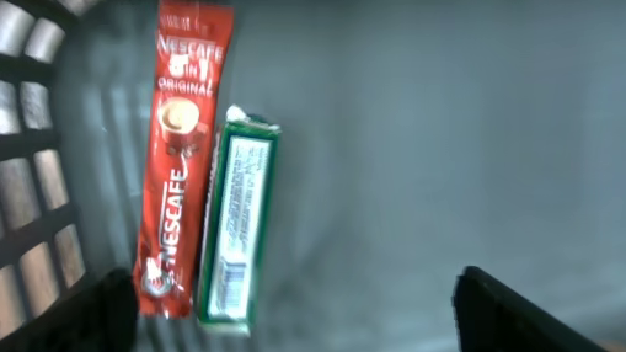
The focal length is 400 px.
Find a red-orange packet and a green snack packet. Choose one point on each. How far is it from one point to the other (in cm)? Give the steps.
Red-orange packet: at (194, 24), depth ≈ 19.6 cm
Green snack packet: at (246, 137), depth ≈ 17.9 cm
Difference across the image ≈ 6.3 cm
Depth difference = 19.6 − 17.9 = 1.7 cm
Straight-line distance = √(difference across the image² + depth difference²) = √(6.3² + 1.7²) = 6.5 cm
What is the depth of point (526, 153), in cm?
24.0
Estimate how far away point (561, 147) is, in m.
0.243
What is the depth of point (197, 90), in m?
0.196
